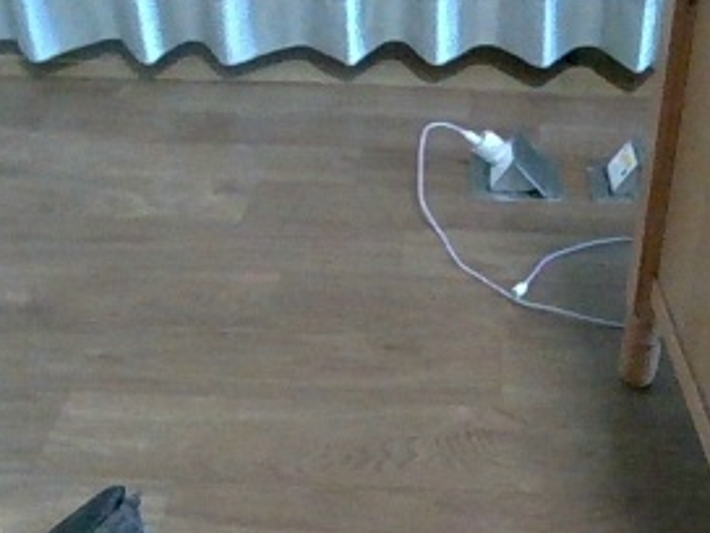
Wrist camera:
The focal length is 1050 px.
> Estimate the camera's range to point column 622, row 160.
1.41 m
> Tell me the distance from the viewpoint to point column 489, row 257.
1.23 m
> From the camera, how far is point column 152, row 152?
1.53 m
